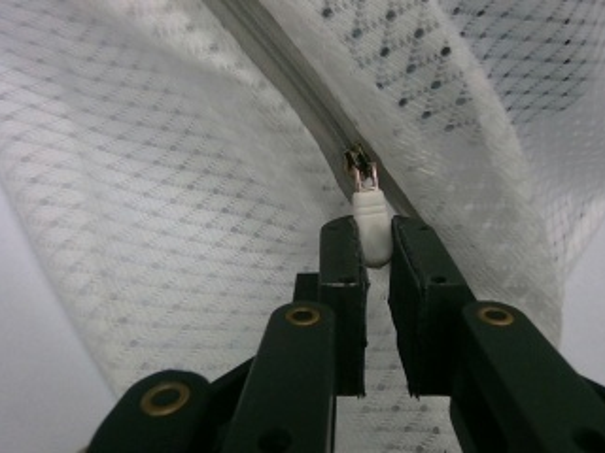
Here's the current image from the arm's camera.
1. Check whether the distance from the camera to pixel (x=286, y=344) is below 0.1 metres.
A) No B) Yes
B
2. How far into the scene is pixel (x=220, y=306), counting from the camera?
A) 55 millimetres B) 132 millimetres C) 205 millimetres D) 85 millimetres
B
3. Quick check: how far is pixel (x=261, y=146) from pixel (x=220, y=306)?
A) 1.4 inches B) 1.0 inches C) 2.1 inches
C
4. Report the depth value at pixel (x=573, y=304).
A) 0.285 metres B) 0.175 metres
B
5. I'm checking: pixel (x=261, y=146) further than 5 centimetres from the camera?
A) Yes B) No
A
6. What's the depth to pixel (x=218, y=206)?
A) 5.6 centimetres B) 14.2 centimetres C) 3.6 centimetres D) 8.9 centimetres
B
